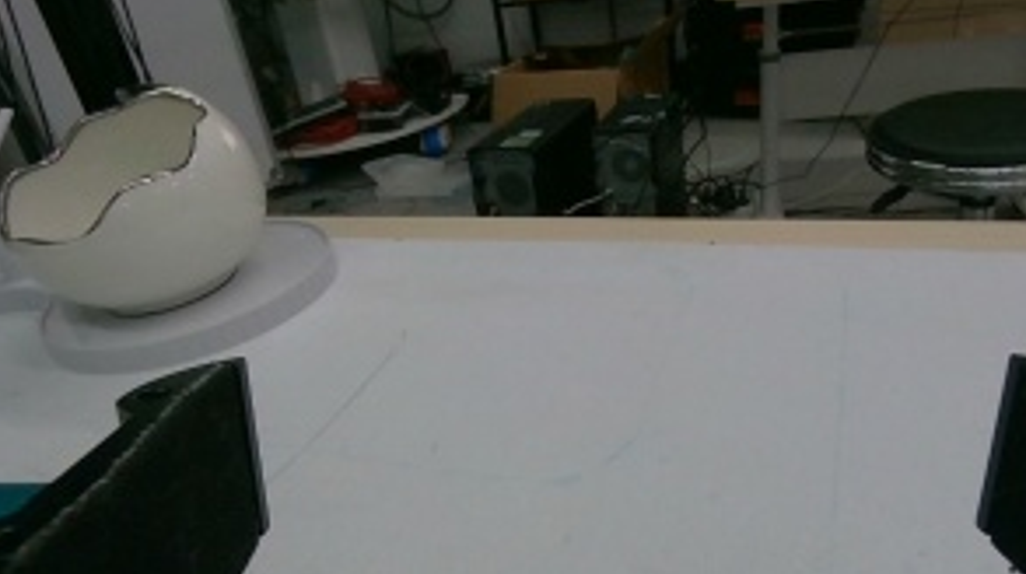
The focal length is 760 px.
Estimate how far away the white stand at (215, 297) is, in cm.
39.4
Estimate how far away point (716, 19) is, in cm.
260.4
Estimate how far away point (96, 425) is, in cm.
34.7
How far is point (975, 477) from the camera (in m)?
0.24
